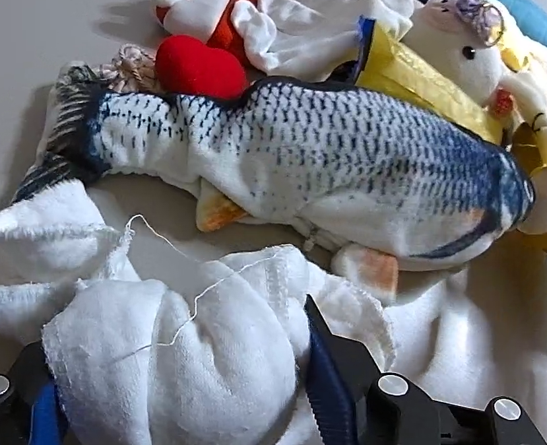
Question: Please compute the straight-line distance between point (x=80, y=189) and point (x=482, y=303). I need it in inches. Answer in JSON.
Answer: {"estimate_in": 7.9}

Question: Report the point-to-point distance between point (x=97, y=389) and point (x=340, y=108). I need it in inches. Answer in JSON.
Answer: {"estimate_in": 5.3}

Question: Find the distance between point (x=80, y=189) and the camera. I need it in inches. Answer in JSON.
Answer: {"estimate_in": 4.9}

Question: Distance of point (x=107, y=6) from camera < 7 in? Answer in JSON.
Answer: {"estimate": false}

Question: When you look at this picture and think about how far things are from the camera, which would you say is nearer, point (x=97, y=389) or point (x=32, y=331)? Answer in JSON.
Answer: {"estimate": "point (x=97, y=389)"}

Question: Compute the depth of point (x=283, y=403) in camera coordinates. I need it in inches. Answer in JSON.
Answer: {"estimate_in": 3.5}

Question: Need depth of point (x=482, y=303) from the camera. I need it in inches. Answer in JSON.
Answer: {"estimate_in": 7.8}

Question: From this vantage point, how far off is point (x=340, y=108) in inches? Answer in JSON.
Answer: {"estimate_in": 6.3}

